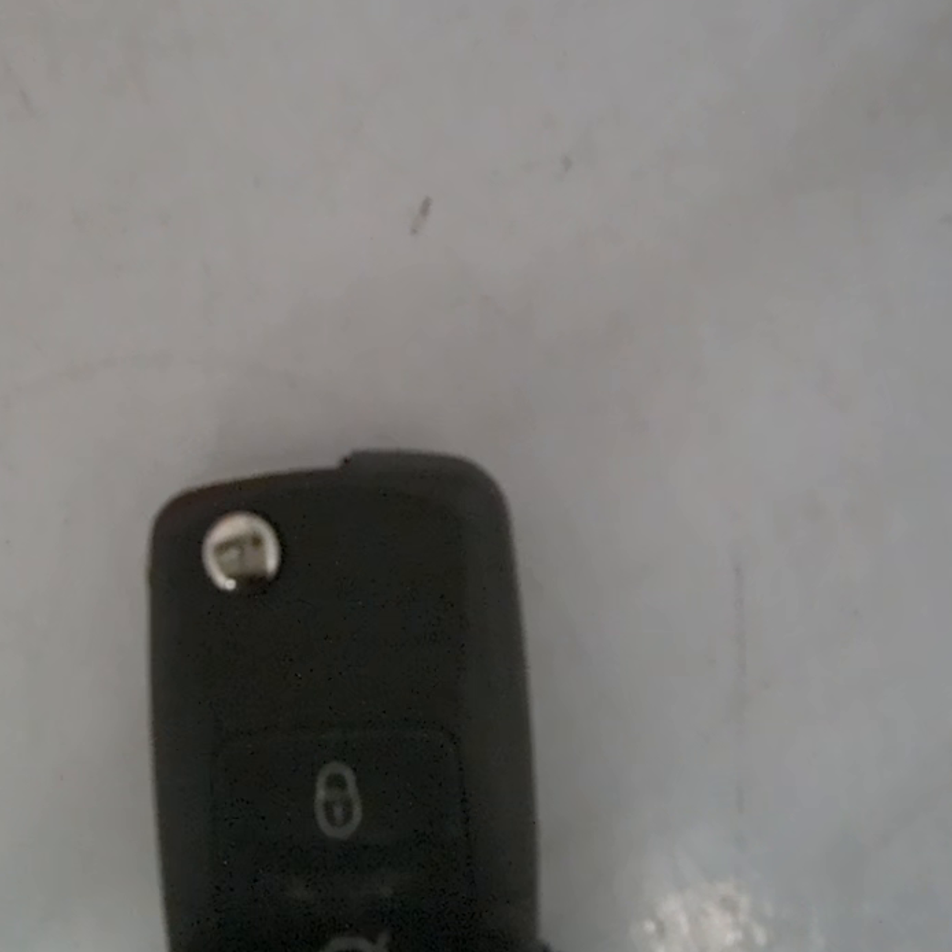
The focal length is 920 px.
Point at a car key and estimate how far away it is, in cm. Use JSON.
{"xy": [340, 664], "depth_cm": 8.0}
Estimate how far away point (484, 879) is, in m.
0.080
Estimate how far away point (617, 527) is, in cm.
9.1
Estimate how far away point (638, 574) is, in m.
0.092
